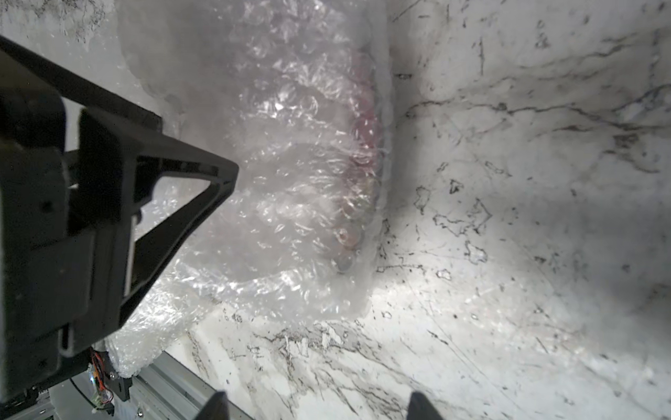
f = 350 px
How far back is the surface at <338, 142> relative to the surface at <615, 316>, as seen by the camera? Reply in plain English. Answer: Just about 1.5 inches.
How far back is the bubble wrap located at <279, 127> relative to the surface at <529, 275>, as seen by the camera? Reply in plain English. Answer: Just about 1.1 inches.
How far back is the surface at <249, 326> relative to the surface at <183, 163>, as seen by the camera? Reply in plain English. Answer: Just about 4.7 inches.
